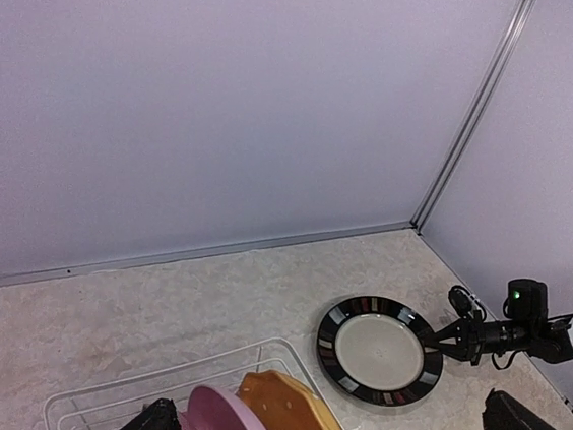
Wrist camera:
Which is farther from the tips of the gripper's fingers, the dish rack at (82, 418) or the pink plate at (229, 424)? the dish rack
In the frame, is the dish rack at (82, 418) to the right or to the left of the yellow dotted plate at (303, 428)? left
